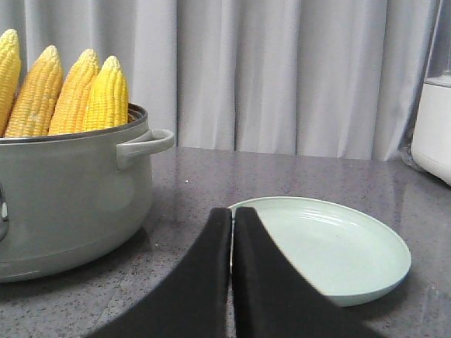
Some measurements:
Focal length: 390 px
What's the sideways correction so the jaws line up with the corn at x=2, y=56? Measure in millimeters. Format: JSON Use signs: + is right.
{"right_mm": -253}
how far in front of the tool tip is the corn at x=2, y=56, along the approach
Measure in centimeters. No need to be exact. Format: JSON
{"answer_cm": 34}
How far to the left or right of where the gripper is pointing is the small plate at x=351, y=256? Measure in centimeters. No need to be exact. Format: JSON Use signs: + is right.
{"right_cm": 12}
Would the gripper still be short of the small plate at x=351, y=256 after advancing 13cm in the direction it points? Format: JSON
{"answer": true}
